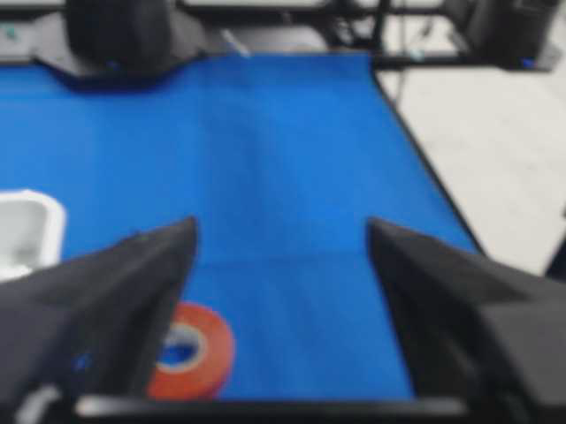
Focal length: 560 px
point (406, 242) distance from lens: 13 cm
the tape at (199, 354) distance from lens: 37 cm
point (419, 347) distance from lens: 13 cm
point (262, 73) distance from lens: 69 cm
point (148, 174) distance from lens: 54 cm
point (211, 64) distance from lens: 70 cm
